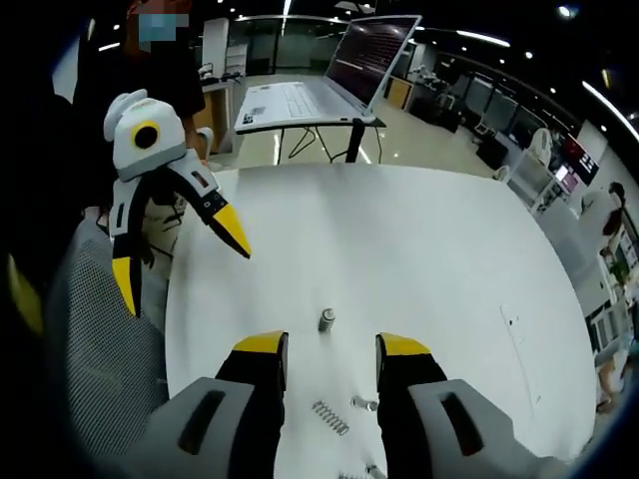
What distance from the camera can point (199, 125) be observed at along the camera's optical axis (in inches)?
53.85

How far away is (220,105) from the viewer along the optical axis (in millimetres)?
1460

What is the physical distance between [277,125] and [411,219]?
0.33 m

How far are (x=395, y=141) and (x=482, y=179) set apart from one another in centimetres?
227.4

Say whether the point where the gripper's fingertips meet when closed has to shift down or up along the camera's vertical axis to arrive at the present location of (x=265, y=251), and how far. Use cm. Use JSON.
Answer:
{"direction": "up", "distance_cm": 4.7}

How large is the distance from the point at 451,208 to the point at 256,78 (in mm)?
5776

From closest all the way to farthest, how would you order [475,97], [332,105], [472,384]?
[472,384], [332,105], [475,97]

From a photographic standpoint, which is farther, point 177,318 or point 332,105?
point 332,105

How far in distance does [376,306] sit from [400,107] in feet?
16.29

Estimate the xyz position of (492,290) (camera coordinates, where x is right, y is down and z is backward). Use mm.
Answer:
(341, 100, -333)

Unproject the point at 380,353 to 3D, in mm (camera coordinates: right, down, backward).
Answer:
(24, 52, -87)

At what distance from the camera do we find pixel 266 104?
1.235 feet

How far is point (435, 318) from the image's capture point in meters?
0.29

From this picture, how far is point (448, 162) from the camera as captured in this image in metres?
2.56

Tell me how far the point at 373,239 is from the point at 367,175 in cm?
20.4

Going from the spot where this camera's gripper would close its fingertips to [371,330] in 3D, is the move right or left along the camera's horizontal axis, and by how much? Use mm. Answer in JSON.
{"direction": "right", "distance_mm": 55}

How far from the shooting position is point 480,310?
301mm

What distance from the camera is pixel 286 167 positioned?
46.7cm

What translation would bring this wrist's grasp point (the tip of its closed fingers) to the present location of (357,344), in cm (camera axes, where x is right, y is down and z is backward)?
(3.4, 7.2, -12.6)

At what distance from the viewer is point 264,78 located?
3888mm

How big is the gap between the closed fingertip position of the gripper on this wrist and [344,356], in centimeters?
14.2

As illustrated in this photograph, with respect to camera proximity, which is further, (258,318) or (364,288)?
(364,288)

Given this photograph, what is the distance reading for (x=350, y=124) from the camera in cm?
35.5

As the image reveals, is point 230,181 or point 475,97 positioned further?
point 475,97

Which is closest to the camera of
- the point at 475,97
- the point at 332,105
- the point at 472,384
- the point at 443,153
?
the point at 472,384

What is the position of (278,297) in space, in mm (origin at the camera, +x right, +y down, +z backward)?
(-69, 76, -277)

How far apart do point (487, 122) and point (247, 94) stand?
554.9cm
